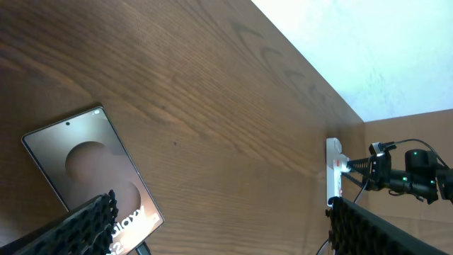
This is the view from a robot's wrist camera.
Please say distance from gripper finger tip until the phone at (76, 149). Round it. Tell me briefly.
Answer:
Distance from the fingertips to the phone: 21 centimeters.
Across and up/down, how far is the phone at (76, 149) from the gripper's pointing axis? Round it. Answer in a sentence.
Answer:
Go 15 centimeters left and 5 centimeters down.
